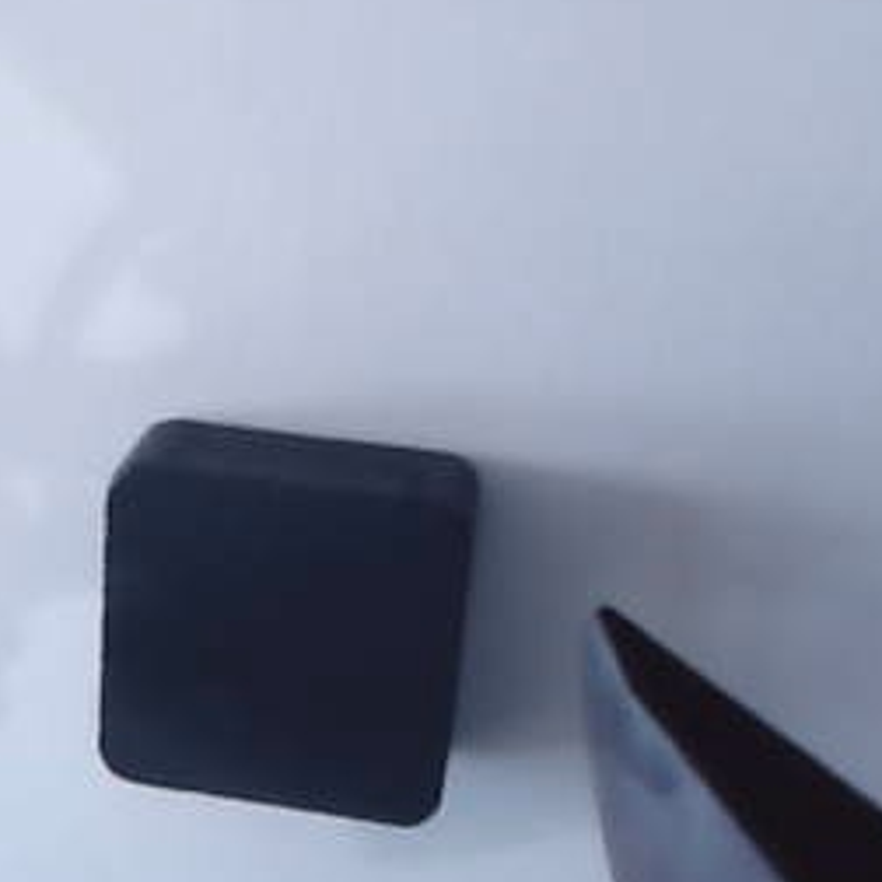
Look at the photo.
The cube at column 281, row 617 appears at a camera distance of 0.135 meters.
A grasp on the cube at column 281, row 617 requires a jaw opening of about 0.031 meters.
